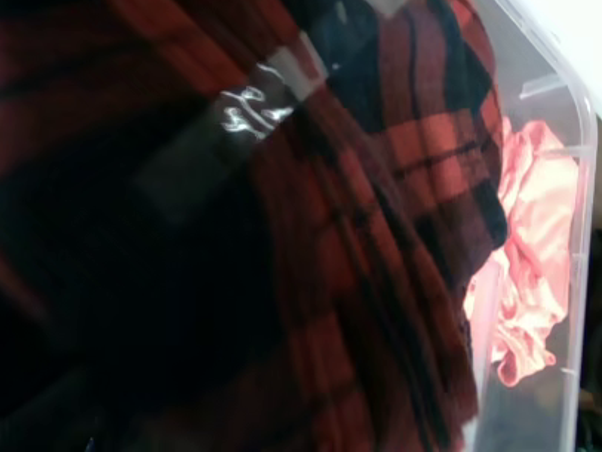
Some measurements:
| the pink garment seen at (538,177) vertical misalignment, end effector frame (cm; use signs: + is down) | 9.5 |
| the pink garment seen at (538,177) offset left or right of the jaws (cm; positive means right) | 14.7 |
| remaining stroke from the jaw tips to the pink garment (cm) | 28.8 |
